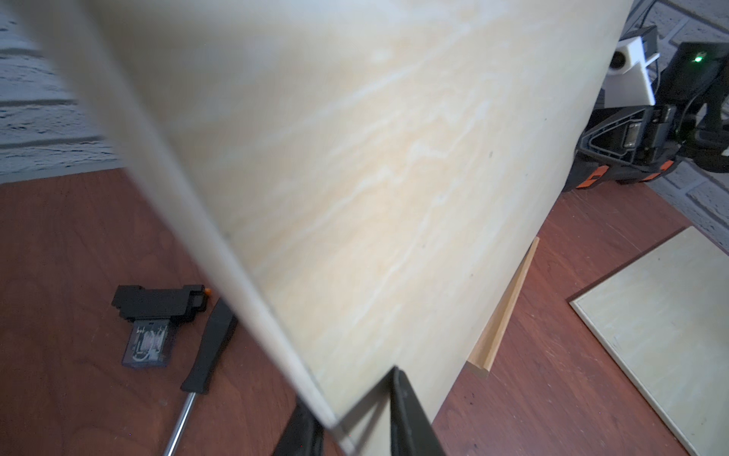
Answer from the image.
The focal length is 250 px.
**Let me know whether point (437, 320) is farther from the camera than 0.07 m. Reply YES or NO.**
YES

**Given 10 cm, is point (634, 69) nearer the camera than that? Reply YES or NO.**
NO

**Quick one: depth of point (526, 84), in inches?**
It's roughly 3.9 in from the lens.

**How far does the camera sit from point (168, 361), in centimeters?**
Around 23.4 cm.

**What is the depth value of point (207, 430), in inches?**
I'd say 8.5 in.

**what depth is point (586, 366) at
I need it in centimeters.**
I'd say 32.0 cm.

